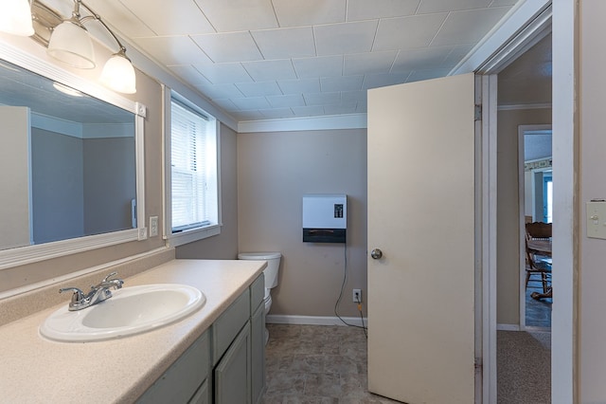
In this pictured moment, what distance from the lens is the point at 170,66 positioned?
1556 millimetres

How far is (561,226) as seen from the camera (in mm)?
890

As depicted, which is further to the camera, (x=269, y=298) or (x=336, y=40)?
(x=269, y=298)

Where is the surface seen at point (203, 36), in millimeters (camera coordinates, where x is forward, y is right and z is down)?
(1264, -509, -842)

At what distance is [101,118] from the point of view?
118 cm

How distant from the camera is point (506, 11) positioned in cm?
111

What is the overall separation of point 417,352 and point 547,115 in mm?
2564

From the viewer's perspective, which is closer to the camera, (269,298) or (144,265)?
(144,265)

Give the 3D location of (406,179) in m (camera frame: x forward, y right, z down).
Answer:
(1.56, 0.65, -0.14)

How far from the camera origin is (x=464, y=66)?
5.00ft

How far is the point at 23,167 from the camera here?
34.1 inches

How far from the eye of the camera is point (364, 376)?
5.98ft

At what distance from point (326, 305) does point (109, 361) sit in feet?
7.21

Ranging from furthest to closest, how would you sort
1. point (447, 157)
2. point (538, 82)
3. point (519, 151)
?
point (519, 151) > point (538, 82) > point (447, 157)

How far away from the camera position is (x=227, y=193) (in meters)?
2.48

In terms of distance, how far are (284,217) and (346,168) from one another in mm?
824

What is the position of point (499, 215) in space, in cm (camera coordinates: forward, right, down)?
(246, 194, 14)

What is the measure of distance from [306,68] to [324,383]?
214 cm

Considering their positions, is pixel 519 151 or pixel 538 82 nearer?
pixel 538 82

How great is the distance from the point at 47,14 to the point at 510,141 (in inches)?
133

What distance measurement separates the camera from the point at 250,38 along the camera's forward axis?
4.20ft

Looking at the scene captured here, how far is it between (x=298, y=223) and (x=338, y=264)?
0.59 metres

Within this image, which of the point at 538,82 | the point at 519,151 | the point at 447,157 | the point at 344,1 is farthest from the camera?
the point at 519,151
